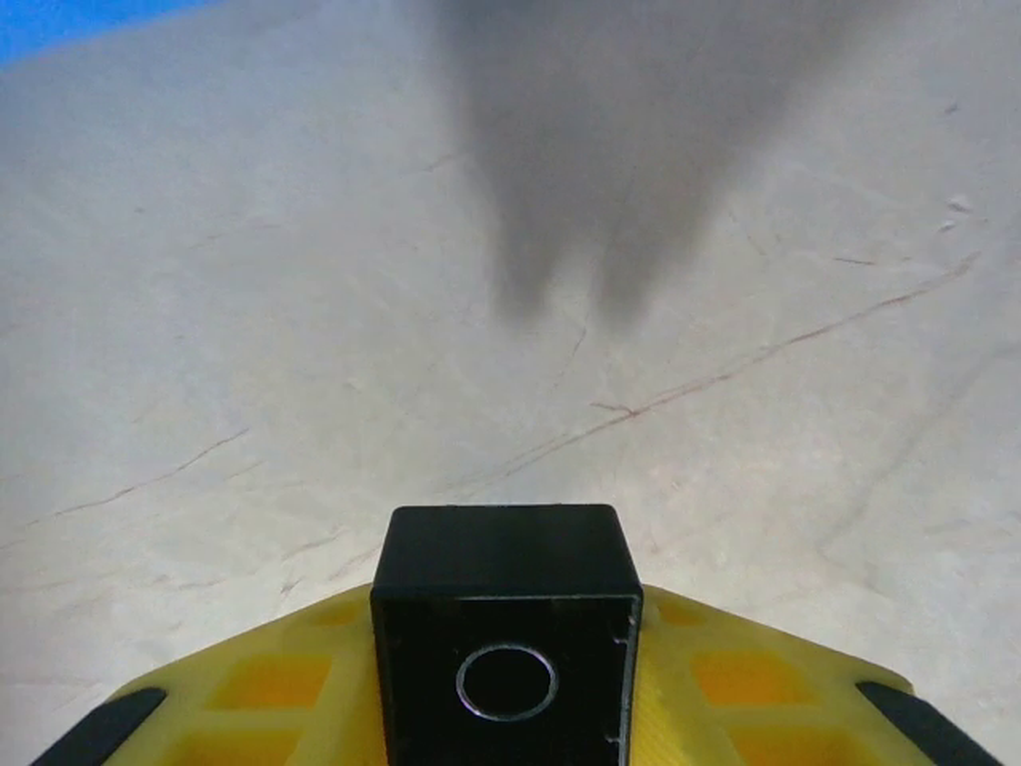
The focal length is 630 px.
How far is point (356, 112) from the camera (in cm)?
9.7
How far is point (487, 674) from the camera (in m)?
0.08
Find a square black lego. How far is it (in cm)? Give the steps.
Pixel: (506, 639)
Edge pixels: (375, 635), (637, 635)
Span in the image = 637 - 375 = 262 px
Real span ~ 3.1 cm
Depth = focal length * real span / span in the image = 630 * 3.1 / 262 = 7.5 cm
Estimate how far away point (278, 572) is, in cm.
12.4
